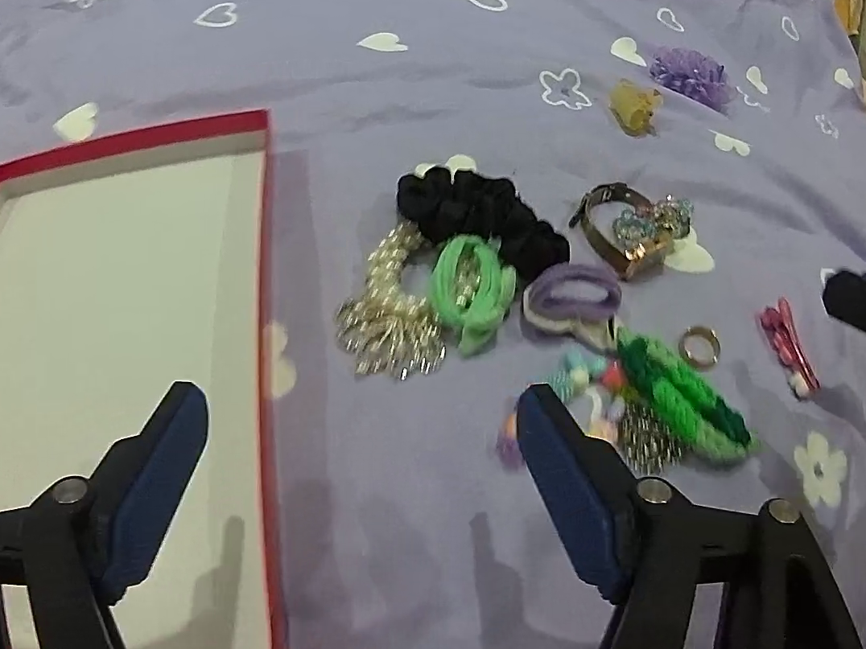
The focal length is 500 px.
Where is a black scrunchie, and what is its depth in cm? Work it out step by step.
Position in the image: (445, 202)
Edge pixels: (399, 181), (570, 254)
Size in the image = √((570 - 399)² + (254 - 181)²) = 186 px
Real size ≈ 9.1 cm
Distance from the camera = focal length · real size / size in the image = 500 · 9.1 / 186 = 24.5 cm
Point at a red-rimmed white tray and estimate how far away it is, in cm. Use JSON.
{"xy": [101, 271], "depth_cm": 24.4}
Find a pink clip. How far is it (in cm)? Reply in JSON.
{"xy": [776, 322], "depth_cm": 20.4}
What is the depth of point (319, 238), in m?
0.25
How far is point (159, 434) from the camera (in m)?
0.09
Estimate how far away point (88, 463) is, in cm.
17.6
